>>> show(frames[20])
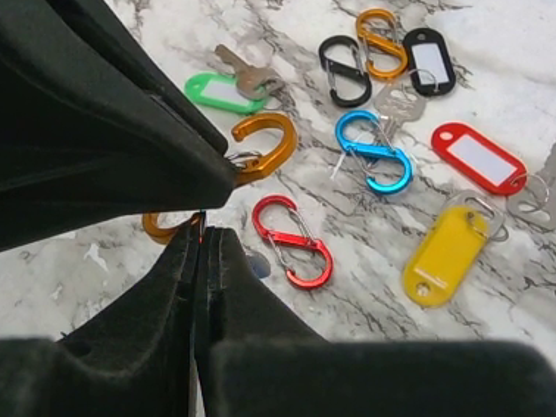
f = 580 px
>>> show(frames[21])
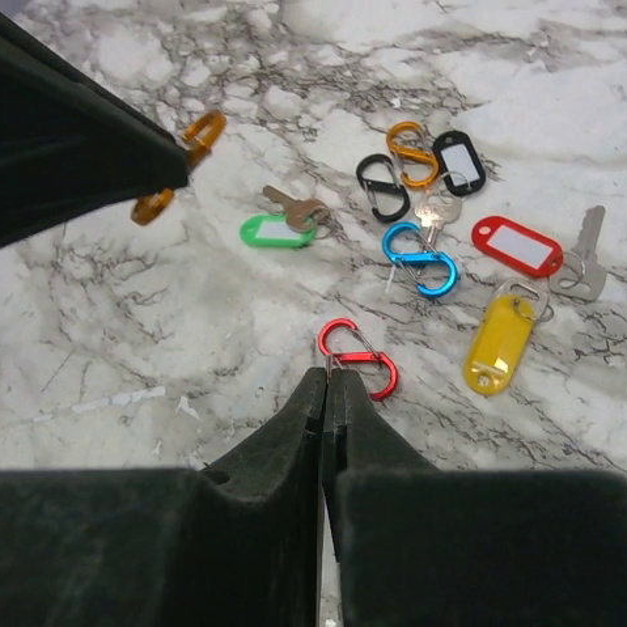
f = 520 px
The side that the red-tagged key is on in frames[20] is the right.
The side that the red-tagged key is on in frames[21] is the right.
